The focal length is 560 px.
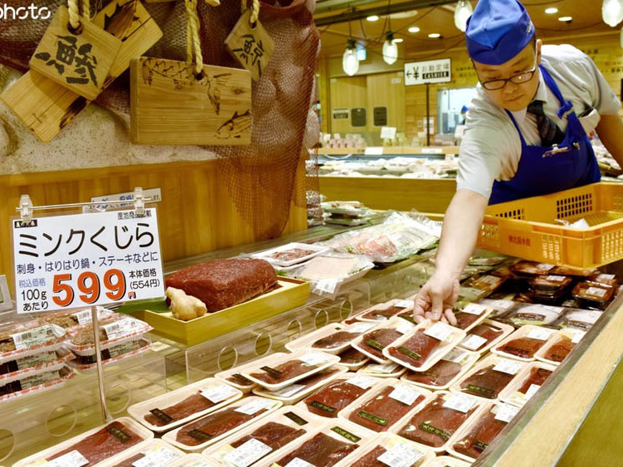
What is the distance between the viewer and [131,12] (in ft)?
6.30

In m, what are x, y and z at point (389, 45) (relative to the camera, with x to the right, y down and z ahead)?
(1.09, -2.64, 7.90)

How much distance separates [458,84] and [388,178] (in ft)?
24.6

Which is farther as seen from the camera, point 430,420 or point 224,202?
point 224,202

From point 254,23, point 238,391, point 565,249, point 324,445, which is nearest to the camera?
point 324,445

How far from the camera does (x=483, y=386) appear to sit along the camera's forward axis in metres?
1.49

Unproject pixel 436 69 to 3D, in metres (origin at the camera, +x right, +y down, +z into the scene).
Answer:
(1.66, -2.18, 7.49)

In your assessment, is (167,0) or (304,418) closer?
(304,418)

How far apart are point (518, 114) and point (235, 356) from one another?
4.79ft

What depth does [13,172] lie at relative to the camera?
1.91m

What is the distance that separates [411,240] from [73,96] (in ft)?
5.01

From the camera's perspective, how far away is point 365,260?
2.22 meters

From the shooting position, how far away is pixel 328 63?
46.7 feet

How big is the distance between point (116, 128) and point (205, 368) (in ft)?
3.42

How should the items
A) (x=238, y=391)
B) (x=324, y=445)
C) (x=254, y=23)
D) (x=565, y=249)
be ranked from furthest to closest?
1. (x=254, y=23)
2. (x=565, y=249)
3. (x=238, y=391)
4. (x=324, y=445)

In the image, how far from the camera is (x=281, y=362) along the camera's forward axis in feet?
5.37

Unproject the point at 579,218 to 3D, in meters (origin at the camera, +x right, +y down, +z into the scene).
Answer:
(1.30, -0.07, 2.75)

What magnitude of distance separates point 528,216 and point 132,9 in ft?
5.96

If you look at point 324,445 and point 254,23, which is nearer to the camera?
point 324,445

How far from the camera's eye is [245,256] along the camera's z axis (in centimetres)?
234

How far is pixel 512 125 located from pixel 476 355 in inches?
40.9

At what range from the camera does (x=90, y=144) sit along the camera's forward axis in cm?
207

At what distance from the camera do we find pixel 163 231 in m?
2.43
